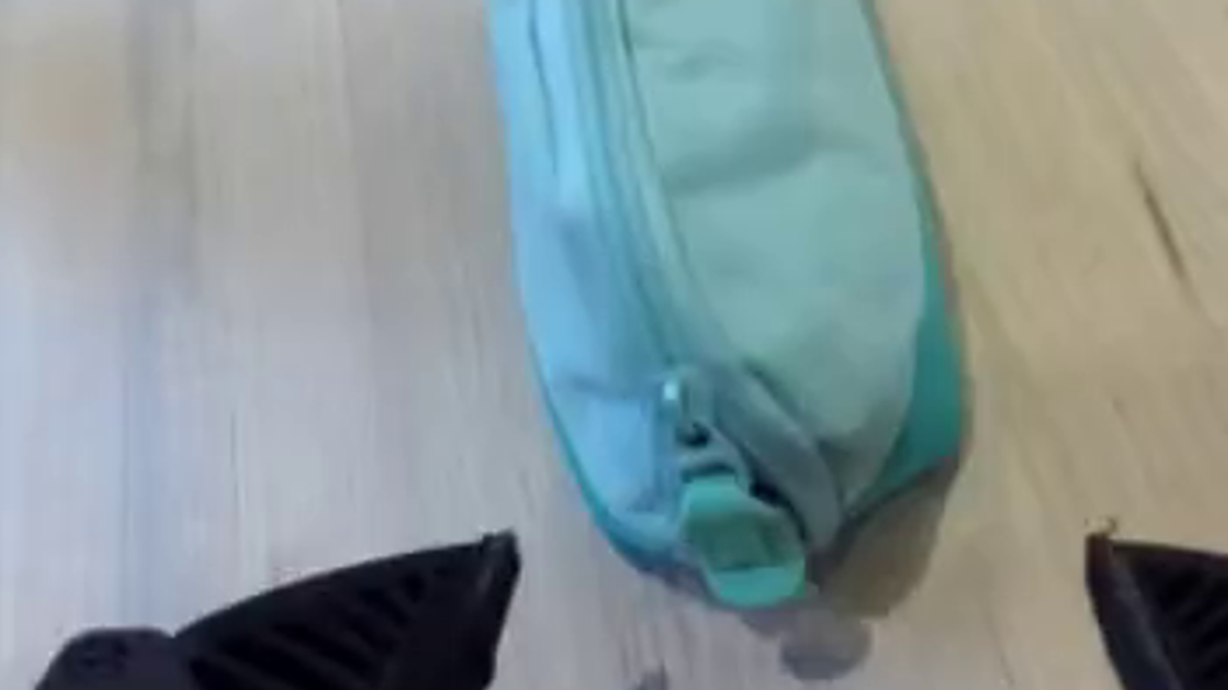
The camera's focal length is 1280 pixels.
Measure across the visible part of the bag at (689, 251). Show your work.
Actual span ≈ 8.1 cm
Endpoints: (521, 285), (932, 203)
Span in pixels = √((932 - 521)² + (285 - 203)²) = 419 px
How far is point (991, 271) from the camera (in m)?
0.281
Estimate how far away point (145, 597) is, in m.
0.296
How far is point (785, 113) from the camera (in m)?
0.226
